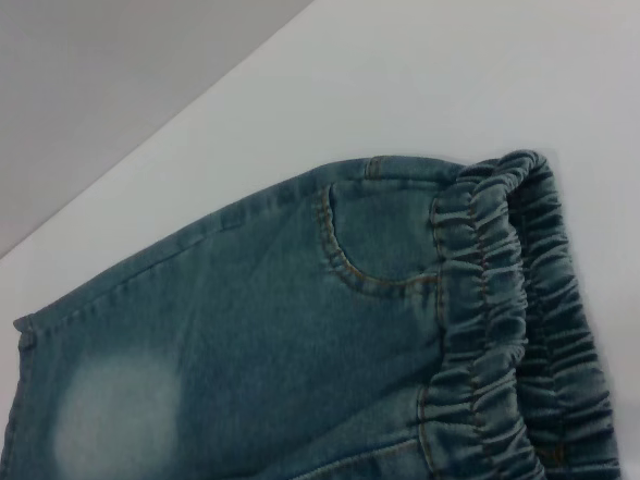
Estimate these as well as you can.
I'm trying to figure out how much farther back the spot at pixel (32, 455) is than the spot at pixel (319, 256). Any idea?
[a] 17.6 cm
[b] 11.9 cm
a

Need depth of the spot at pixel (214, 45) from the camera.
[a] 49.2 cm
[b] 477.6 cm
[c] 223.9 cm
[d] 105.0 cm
a

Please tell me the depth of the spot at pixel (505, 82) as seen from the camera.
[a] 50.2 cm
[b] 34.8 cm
b

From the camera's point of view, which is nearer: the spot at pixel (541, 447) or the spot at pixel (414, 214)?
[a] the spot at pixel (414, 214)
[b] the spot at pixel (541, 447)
b

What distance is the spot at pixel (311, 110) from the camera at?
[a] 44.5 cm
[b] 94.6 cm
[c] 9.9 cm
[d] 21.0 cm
a

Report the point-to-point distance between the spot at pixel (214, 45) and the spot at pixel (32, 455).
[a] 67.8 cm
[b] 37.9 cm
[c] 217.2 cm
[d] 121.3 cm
b

